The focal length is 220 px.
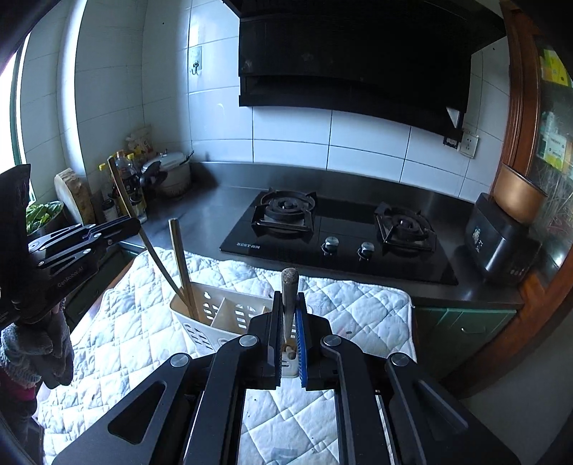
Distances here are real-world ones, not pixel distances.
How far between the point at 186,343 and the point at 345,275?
422 mm

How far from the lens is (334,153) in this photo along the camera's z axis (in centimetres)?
85.7

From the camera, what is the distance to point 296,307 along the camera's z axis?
11.0cm

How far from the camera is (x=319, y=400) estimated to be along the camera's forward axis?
29.6 cm

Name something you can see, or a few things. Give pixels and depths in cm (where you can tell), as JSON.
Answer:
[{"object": "quilted mat", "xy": [358, 308], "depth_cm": 45.0}, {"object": "white caddy", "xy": [215, 315]}]

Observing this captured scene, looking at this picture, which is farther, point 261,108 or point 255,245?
point 261,108

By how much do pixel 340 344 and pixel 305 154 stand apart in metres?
0.917

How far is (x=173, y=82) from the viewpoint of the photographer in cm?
75.9

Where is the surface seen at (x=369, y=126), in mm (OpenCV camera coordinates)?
(335, -472, 751)

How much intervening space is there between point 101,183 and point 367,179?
118.4cm

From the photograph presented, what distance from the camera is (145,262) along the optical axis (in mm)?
546

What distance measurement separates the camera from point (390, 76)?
1.782 ft

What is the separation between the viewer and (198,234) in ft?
2.283

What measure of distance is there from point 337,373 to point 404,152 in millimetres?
954

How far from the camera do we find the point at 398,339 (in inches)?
14.96

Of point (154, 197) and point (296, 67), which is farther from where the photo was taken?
point (154, 197)

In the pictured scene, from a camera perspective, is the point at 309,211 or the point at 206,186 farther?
the point at 206,186

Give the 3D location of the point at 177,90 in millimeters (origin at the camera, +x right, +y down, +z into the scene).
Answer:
(-524, -745, 787)
